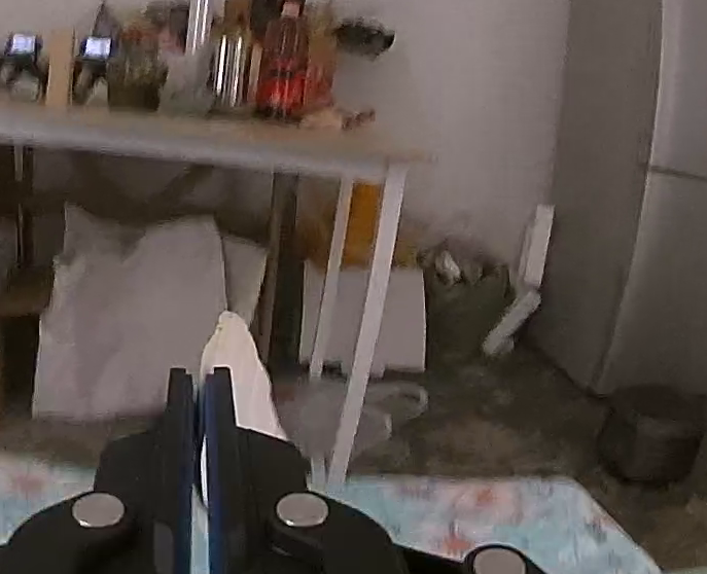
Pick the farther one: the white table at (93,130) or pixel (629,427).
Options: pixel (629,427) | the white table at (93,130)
pixel (629,427)
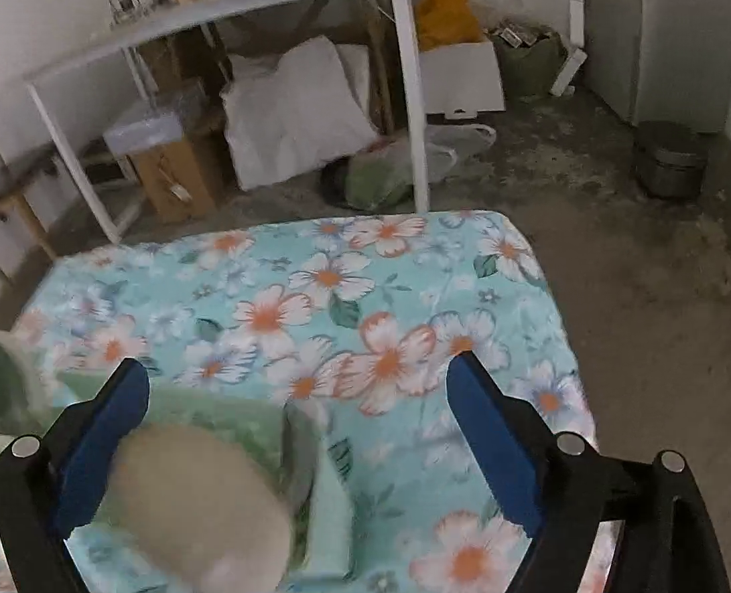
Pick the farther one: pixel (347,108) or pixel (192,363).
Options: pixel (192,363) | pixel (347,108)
pixel (347,108)
